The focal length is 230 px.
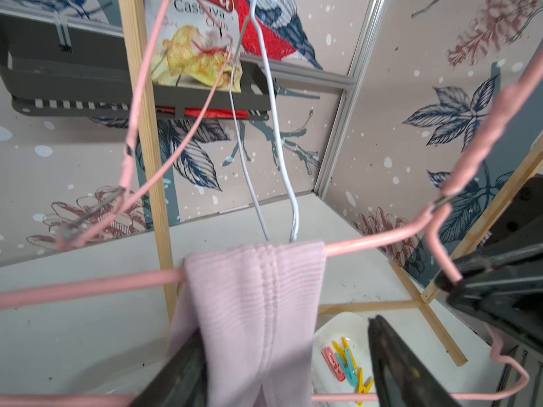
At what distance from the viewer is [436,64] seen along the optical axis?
567mm

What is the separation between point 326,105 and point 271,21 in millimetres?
333

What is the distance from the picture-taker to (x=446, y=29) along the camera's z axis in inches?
21.10

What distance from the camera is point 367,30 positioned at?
0.684 meters

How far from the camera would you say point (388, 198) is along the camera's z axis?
29.51 inches

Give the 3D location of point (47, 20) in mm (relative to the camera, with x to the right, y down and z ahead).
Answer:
(-322, -248, 350)

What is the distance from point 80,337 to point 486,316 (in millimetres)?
555

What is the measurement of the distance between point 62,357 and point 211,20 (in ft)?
1.916

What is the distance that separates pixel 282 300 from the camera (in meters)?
0.075

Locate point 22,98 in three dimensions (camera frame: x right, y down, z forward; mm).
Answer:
(-309, -124, 307)

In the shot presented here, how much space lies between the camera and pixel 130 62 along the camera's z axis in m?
0.215

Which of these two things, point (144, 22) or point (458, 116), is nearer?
point (144, 22)

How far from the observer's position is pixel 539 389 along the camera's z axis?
45.7cm

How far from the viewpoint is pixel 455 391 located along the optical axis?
43.6 cm

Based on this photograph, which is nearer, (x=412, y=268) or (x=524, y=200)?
(x=524, y=200)

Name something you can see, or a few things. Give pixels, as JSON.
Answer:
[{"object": "pink hanger", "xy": [69, 292]}]

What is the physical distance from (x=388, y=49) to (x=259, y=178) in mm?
561

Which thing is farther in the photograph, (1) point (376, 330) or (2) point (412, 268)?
(2) point (412, 268)
